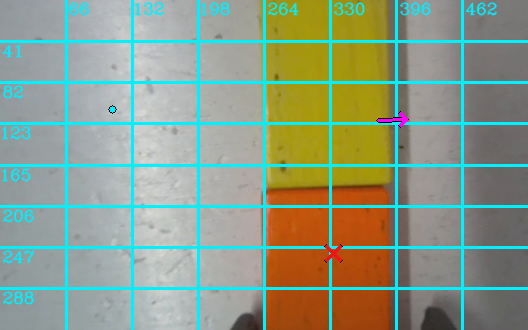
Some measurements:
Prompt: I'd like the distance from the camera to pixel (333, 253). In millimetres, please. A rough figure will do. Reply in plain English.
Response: Measured from the camera, pixel (333, 253) is 85 mm away.

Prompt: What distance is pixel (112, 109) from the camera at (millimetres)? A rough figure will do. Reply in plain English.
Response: Pixel (112, 109) appears at a camera distance of 99 mm.

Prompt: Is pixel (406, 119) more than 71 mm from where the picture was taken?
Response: yes

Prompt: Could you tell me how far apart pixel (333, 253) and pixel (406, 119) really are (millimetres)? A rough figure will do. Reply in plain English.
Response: In the real scene, pixel (333, 253) and pixel (406, 119) are separated by 36 mm, point to point.

